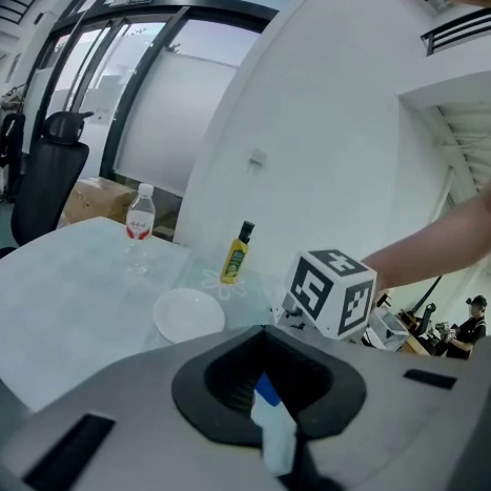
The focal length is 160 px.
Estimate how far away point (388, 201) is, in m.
1.16
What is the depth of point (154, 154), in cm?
113.7
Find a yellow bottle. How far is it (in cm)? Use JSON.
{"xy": [234, 259], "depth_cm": 46.9}
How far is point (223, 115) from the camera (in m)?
0.81
